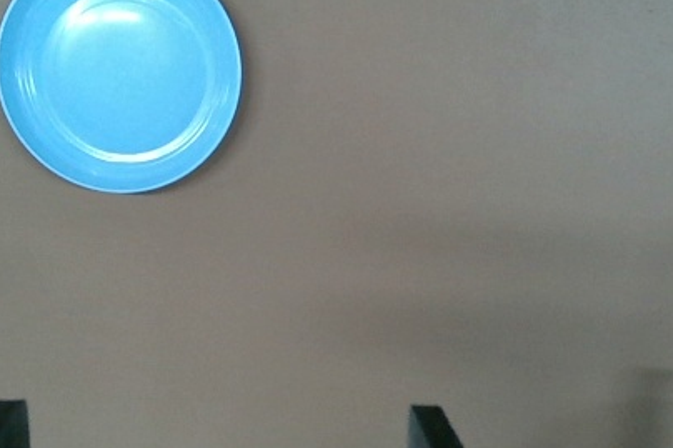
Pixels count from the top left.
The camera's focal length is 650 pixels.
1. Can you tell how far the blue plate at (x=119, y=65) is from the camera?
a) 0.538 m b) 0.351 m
a
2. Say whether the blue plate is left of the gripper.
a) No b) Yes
b
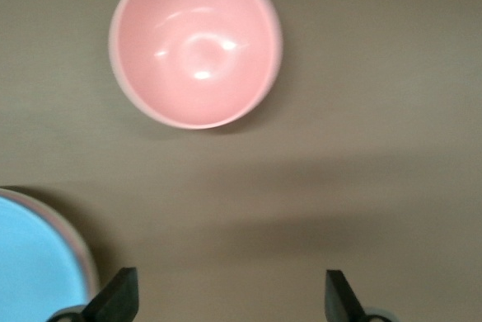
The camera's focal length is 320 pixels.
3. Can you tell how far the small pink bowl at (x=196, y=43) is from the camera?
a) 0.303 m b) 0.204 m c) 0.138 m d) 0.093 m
a
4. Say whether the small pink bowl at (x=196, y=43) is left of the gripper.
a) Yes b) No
a
